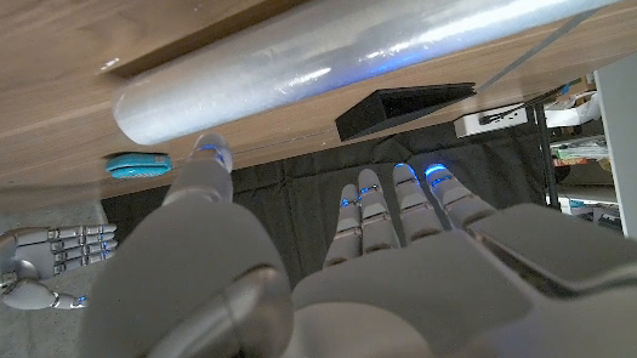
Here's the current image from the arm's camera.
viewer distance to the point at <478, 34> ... 139 millimetres.
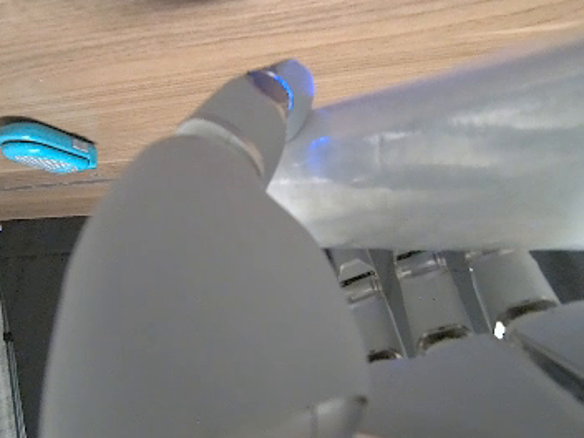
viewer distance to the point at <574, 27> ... 253 millimetres.
